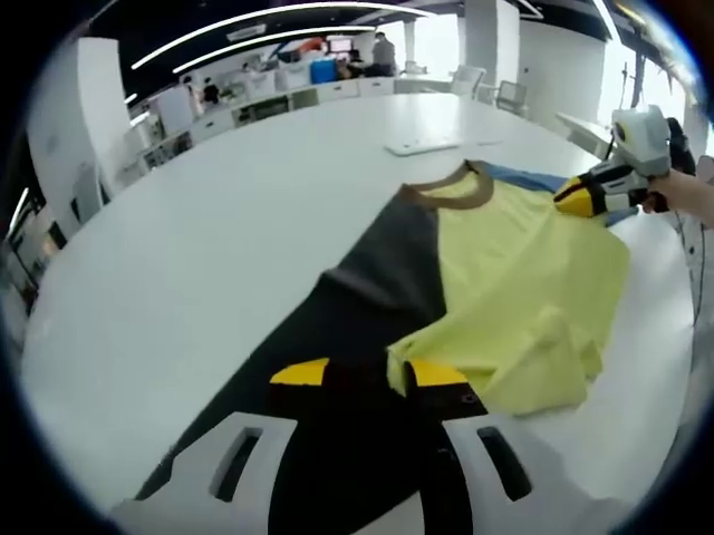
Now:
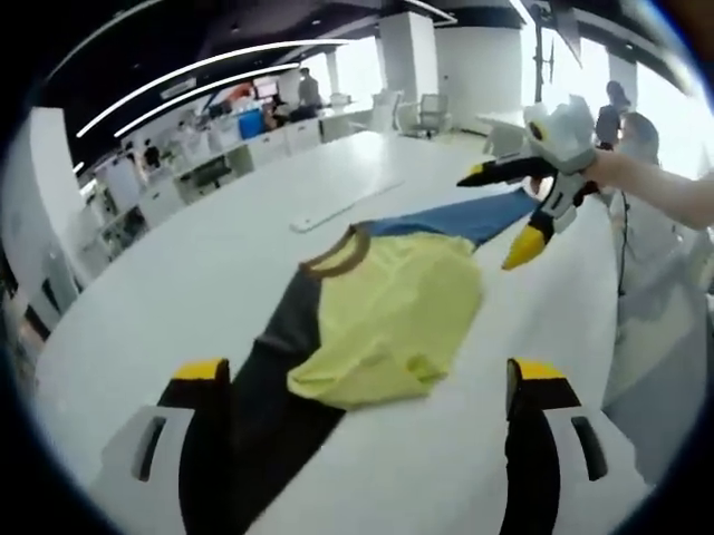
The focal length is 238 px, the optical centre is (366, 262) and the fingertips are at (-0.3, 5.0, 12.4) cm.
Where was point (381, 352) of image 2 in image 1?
[556, 328]
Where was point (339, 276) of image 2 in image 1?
[462, 212]
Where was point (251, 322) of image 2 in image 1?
[326, 252]
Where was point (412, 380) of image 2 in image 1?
[580, 378]
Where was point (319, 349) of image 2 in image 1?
[444, 312]
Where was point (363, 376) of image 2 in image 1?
[534, 366]
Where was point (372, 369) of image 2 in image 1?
[547, 355]
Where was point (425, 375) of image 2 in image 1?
[591, 370]
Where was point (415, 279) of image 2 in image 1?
[563, 240]
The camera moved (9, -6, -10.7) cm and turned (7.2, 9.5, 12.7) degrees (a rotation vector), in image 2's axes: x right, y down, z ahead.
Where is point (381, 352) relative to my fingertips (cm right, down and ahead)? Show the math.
Match in image 1: (556, 328)
Lens distortion: too large to triangulate
Estimated depth ~ 22.7 cm
Right of the camera ~ 1.5 cm
Down from the camera ~ 9.1 cm
From the fingertips = (right, down, depth) - fingertips = (1.5, 9.1, 22.7) - (-0.3, 5.0, 12.4) = (1.8, 4.1, 10.3) cm
Would closing now pinch that exact spot? no
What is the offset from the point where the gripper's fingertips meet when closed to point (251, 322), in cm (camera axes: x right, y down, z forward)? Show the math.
Match in image 1: (326, 252)
Lens distortion: too large to triangulate
Estimated depth ~ 30.0 cm
Right of the camera ~ -16.3 cm
Down from the camera ~ 8.6 cm
From the fingertips = (right, down, depth) - fingertips = (-16.3, 8.6, 30.0) - (-0.3, 5.0, 12.4) = (-16.0, 3.6, 17.6) cm
Would closing now pinch that exact spot? no
